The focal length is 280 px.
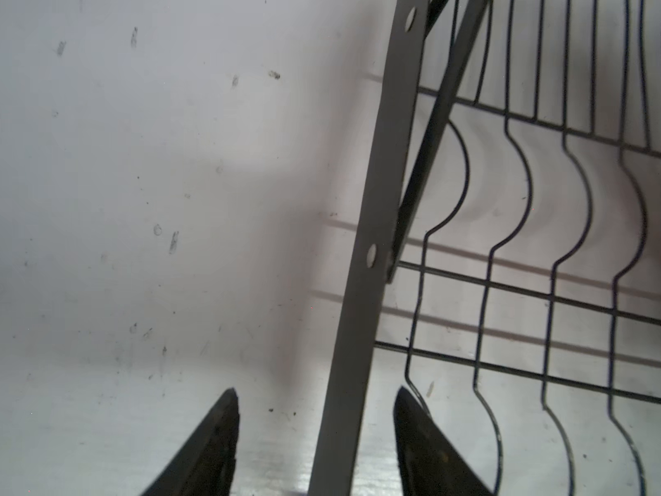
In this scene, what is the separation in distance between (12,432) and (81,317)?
0.055 m

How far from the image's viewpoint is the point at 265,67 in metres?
0.166

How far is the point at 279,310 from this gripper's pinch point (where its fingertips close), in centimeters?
6.2

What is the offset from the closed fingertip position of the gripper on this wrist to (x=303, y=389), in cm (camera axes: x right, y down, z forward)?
(-0.8, 2.1, 5.2)

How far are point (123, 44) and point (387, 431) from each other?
0.830 ft

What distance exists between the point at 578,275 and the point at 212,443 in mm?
200

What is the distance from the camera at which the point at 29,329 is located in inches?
5.14

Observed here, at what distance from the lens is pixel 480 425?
154 mm

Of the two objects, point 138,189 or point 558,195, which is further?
point 558,195

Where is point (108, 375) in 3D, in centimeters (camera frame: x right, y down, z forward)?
(-11.1, 5.9, 13.4)

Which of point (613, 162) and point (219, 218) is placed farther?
point (613, 162)

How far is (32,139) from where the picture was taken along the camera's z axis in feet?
0.463

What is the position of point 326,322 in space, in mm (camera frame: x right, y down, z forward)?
(-3, 38, 153)

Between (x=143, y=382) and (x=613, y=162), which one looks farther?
(x=613, y=162)

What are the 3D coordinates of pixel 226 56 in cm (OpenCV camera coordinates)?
(-6.3, -10.9, 16.3)

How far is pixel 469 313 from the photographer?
0.520ft

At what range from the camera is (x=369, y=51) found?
0.580 feet

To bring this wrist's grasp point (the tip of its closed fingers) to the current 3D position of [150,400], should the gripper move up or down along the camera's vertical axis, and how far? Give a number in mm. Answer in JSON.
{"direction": "down", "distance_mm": 22}

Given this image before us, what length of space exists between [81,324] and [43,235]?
0.048 meters

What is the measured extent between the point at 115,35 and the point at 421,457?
239 millimetres

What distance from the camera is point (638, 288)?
17.3cm

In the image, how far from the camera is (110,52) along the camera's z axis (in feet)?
0.503

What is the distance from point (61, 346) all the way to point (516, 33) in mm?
312

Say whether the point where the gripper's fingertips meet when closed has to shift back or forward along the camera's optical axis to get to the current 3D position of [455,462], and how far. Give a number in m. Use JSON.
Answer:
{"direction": "back", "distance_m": 0.028}

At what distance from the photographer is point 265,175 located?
158mm
